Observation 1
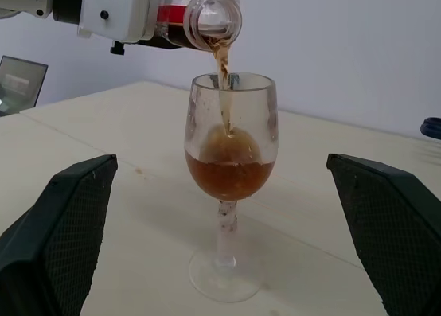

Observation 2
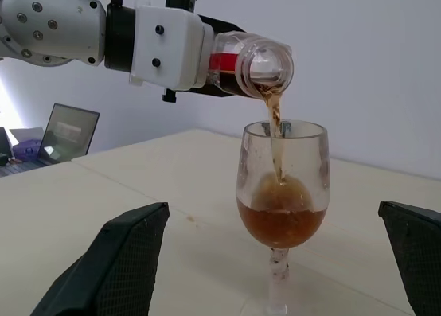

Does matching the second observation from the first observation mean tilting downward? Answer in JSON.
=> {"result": "no"}
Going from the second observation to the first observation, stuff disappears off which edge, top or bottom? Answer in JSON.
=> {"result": "top"}
